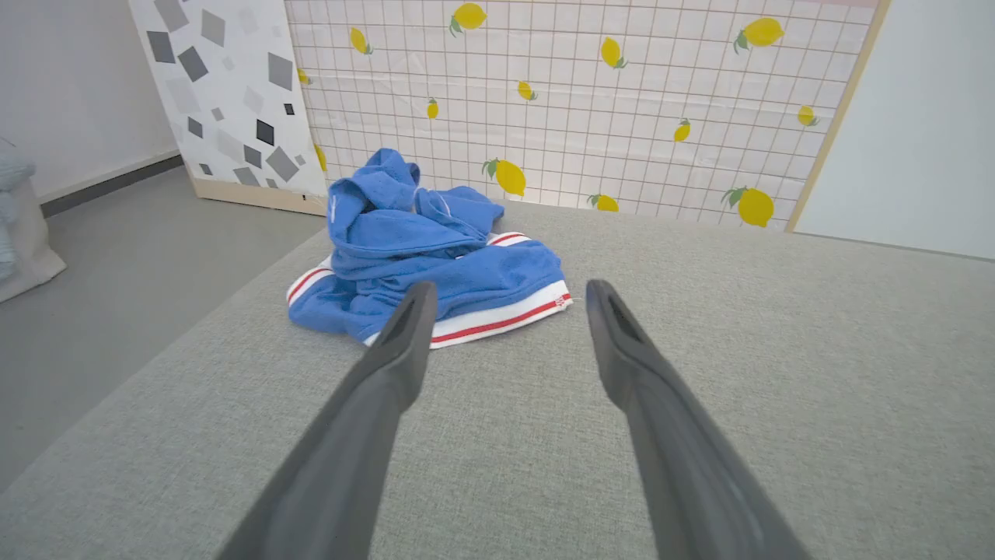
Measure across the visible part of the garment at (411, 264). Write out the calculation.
True size ≈ 15.6 cm
Edge pixels: (328, 230), (541, 317)
Apparent size = √((541 - 328)² + (317 - 230)²) = 230 px
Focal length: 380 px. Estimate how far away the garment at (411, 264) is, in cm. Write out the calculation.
Depth = focal length × true size / apparent size = 380 × 15.6 / 230 = 25.8 cm
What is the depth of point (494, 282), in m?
0.25
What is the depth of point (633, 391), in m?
0.07
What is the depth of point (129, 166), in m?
1.35
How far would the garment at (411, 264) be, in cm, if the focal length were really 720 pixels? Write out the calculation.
Depth = focal length × true size / apparent size = 720 × 15.6 / 230 = 48.8 cm
